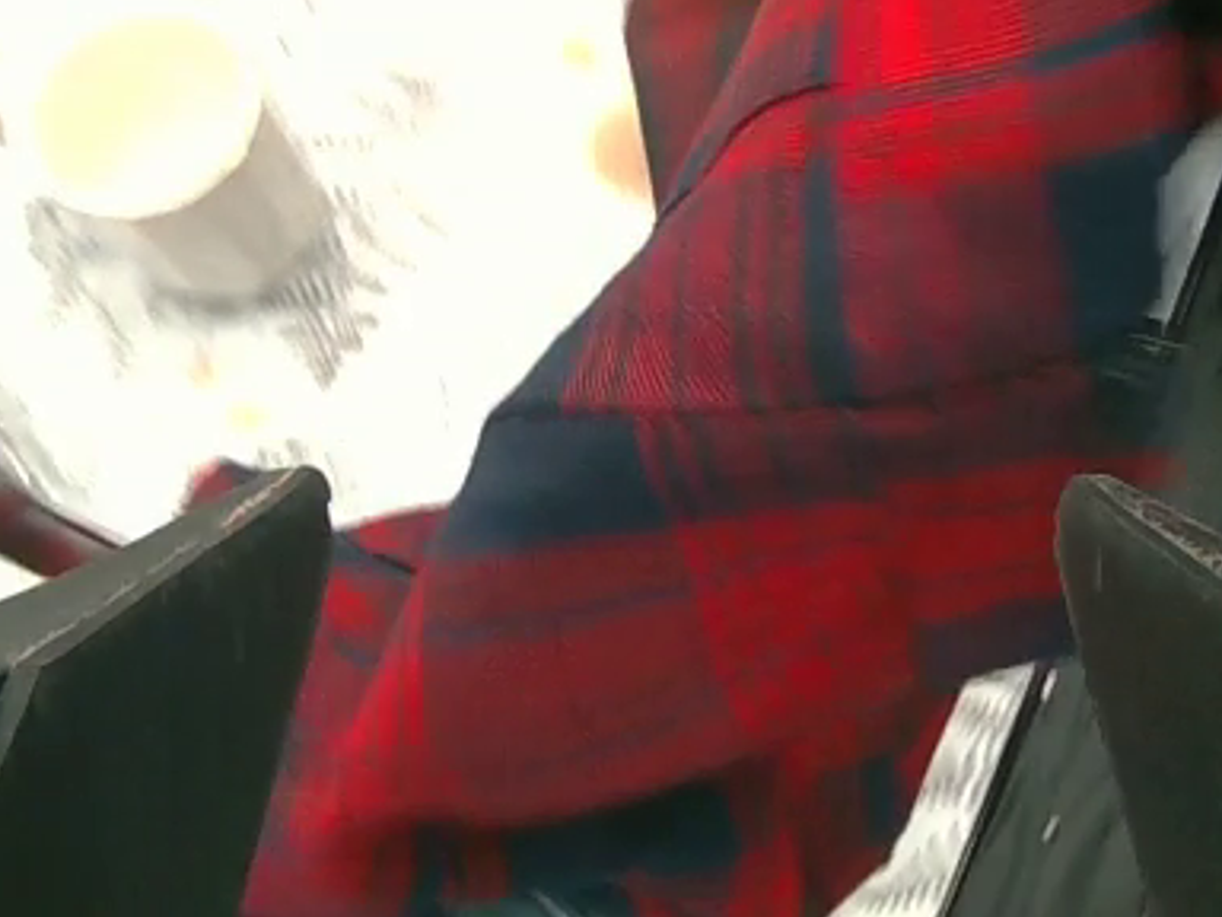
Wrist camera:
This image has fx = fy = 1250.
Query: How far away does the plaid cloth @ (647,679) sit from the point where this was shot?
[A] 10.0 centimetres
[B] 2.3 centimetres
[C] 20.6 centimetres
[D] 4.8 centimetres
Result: C
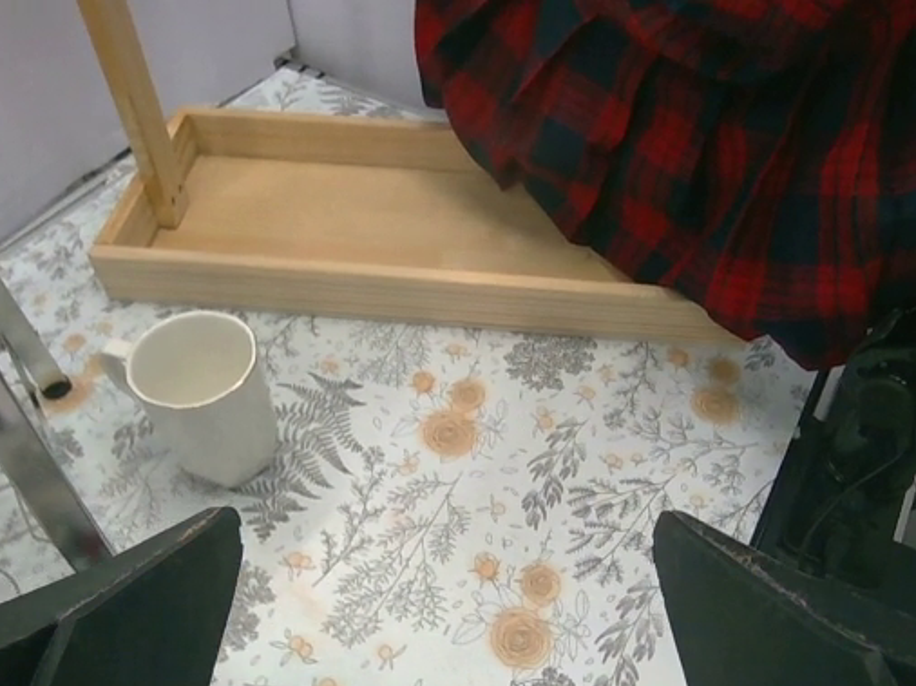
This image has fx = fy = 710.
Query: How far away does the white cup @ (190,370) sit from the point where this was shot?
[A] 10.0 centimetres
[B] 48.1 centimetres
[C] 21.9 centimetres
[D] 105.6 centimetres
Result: B
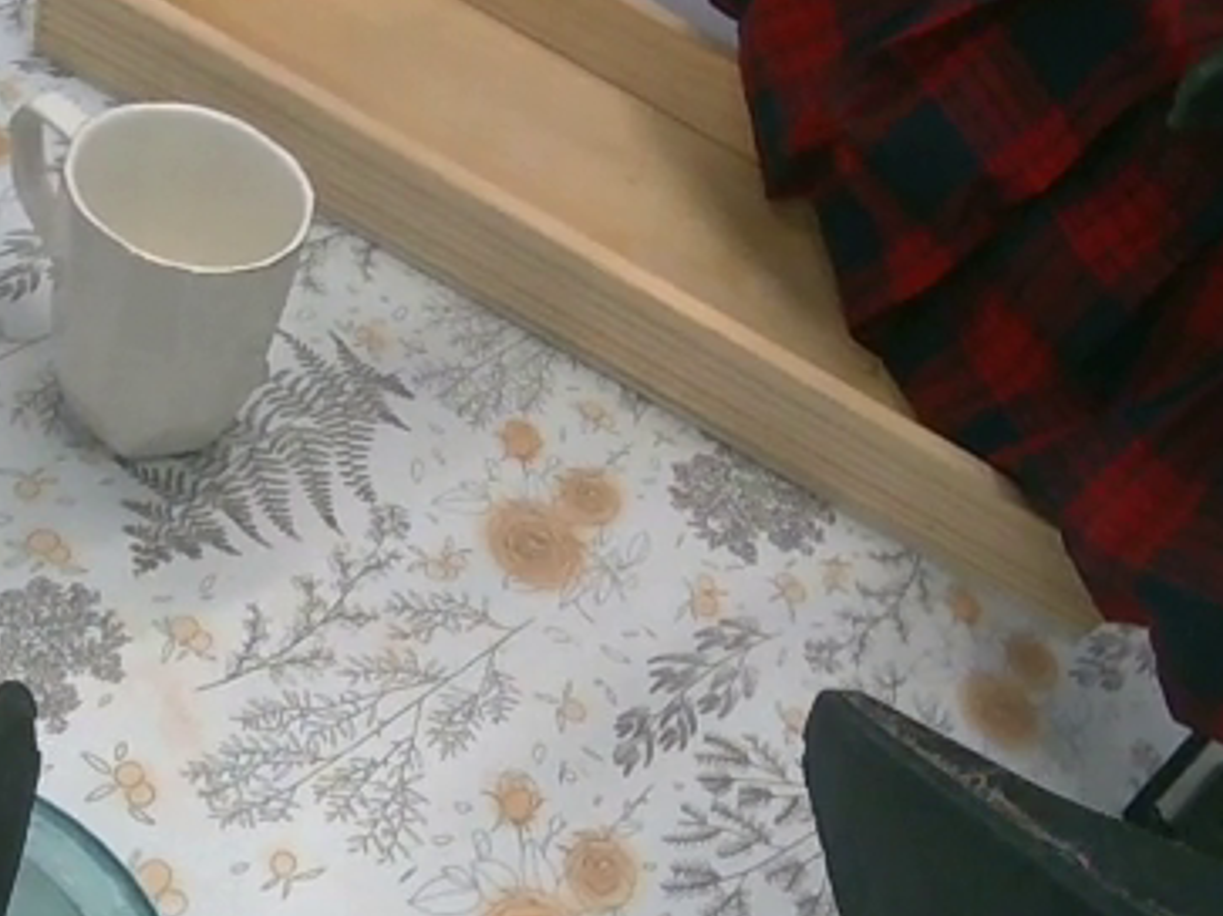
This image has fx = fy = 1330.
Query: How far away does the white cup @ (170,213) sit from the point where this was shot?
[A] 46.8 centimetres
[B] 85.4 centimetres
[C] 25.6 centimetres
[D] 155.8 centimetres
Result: A
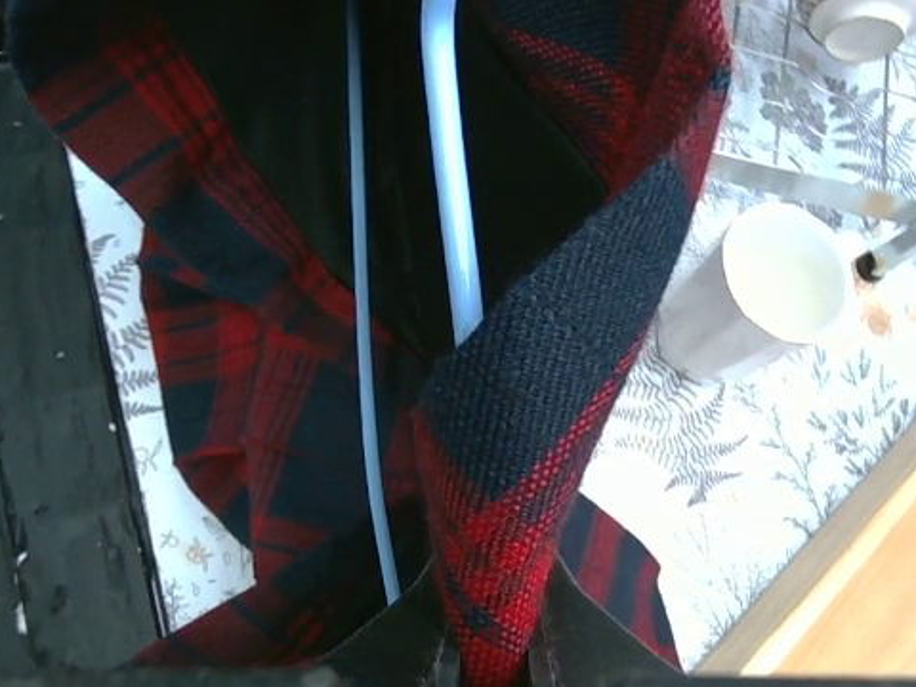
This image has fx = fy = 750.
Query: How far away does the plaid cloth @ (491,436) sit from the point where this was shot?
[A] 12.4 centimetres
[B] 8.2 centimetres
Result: B
